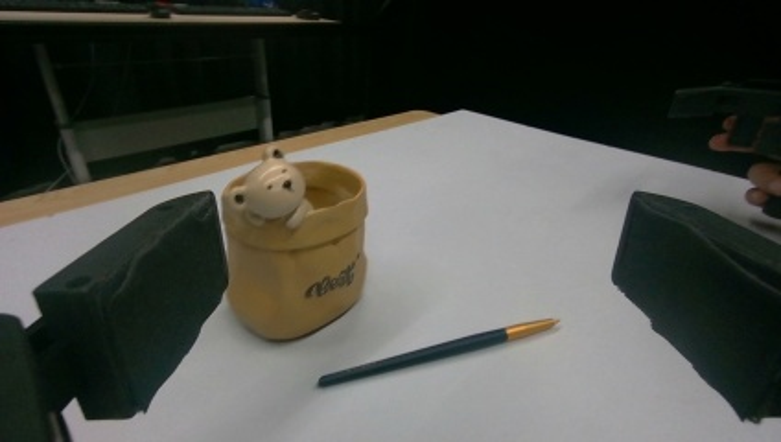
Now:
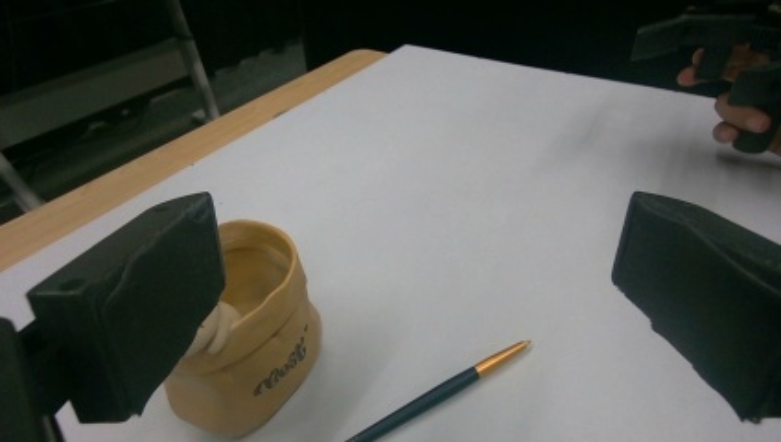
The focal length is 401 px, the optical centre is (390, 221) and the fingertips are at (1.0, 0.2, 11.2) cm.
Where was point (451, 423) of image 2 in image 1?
[477, 369]
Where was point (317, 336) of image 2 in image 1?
[363, 275]
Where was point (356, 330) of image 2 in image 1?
[395, 289]
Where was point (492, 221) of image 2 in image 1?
[528, 236]
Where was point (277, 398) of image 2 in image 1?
[321, 313]
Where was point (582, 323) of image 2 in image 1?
[609, 318]
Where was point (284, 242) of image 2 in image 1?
[355, 179]
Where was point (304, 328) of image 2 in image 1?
[357, 255]
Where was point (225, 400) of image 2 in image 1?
[282, 291]
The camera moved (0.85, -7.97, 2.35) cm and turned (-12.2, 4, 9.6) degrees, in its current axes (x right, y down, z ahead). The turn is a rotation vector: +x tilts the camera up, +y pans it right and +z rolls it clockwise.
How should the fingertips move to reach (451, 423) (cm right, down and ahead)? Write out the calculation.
Same point in image 1: (477, 369)
Lens distortion: small
With the camera's turn undone = (477, 369) rotated by (12.2, -4, -9.6) degrees = (460, 264)
Disparity in y = 264 - 423 = -159 px
Pixels from centre = 264 - 221 = 43 px
Depth = (focal length * move down - pixels from centre * move ahead) / disparity = (401 * (-7.97) - 43 * 2.35) / (-159) = (-3195.97 - 101.05) / (-159) = -3297.02 / (-159) = 20.7 cm
Right of the camera = (x - centre x) * depth / focal length = (451 - 390) * 20.7 / 401 = 3.1 cm
Down from the camera = (y - centre y) * depth / focal length = (423 - 221) * 20.7 / 401 = 10.4 cm
From the fingertips = (right, down, depth) - fingertips = (3.1, 10.4, 20.7) - (1.0, 0.2, 11.2) = (2.1, 10.2, 9.5) cm
Between the fingers? no
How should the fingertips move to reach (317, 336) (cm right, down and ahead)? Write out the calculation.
Same point in image 1: (363, 275)
Lens distortion: small
With the camera's turn undone = (363, 275) rotated by (12.2, -4, -9.6) degrees = (337, 196)
Disparity in y = 196 - 336 = -140 px
Pixels from centre = 196 - 221 = -25 px
Depth = (focal length * move down - pixels from centre * move ahead) / disparity = (401 * (-7.97) - (-25) * 2.35) / (-140) = (-3195.97 - (-58.75)) / (-140) = -3137.22 / (-140) = 22.4 cm
Right of the camera = (x - centre x) * depth / focal length = (317 - 390) * 22.4 / 401 = -4.1 cm
Down from the camera = (y - centre y) * depth / focal length = (336 - 221) * 22.4 / 401 = 6.4 cm
From the fingertips = (right, down, depth) - fingertips = (-4.1, 6.4, 22.4) - (1.0, 0.2, 11.2) = (-5.1, 6.2, 11.2) cm
Between the fingers? no
